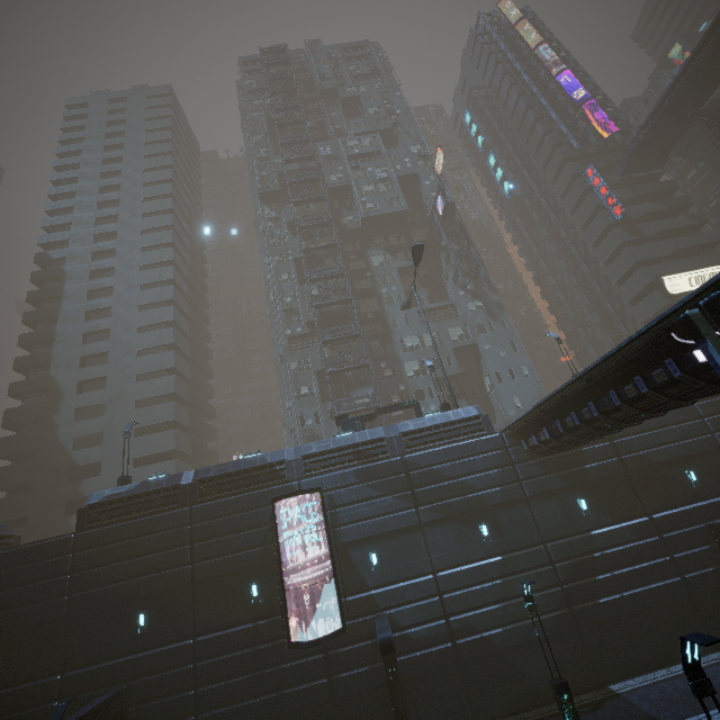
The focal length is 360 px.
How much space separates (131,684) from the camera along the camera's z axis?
16406mm

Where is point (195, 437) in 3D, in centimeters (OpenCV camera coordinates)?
(-1993, 932, 4353)

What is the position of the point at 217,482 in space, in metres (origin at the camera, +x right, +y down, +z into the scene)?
(-8.08, 6.93, 20.44)

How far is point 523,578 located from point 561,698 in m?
5.51

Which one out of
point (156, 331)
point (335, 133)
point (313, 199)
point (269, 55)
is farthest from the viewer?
point (269, 55)

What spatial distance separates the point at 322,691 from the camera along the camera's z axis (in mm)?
16250

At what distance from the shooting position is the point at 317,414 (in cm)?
3653

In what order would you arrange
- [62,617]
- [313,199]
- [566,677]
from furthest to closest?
[313,199] → [62,617] → [566,677]

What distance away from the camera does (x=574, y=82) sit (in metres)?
51.8

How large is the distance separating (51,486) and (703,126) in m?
79.6

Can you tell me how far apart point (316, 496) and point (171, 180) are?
52.0 m

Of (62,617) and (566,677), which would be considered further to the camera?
(62,617)

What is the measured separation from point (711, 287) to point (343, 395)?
32266 mm

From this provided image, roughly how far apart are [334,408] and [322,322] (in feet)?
36.2

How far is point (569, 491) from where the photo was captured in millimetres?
19953

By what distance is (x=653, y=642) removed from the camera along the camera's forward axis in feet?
56.0

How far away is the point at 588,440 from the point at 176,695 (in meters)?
22.5

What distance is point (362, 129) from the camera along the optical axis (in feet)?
174

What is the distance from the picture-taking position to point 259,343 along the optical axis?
76.8 metres

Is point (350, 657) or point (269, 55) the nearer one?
point (350, 657)

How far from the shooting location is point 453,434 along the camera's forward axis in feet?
70.5

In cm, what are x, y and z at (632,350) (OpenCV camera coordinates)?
(933, -33, 1231)

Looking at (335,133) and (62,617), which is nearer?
(62,617)
